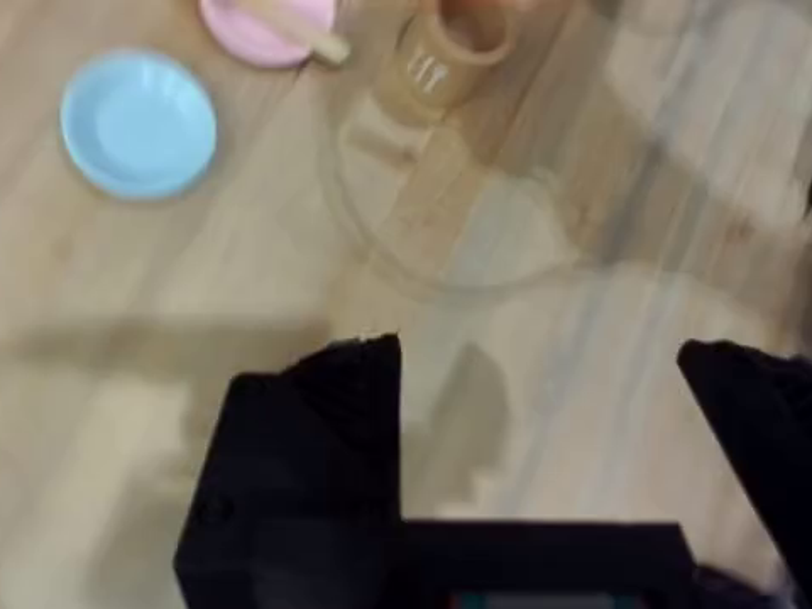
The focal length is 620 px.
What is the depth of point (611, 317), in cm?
42.5
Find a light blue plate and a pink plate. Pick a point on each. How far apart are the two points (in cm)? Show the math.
Light blue plate: at (139, 115), depth: about 34.5 cm
Pink plate: at (244, 34), depth: about 36.5 cm
Difference in the image plane: about 7.6 cm
Depth difference = 36.5 - 34.5 = 2.0 cm
Straight-line distance = sqrt(difference in the image plane^2 + depth difference^2) = sqrt(7.6^2 + 2.0^2) = 7.9 cm
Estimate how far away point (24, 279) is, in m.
0.323
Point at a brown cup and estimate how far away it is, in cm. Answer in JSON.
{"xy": [435, 61], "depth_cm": 36.2}
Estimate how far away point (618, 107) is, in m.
0.450
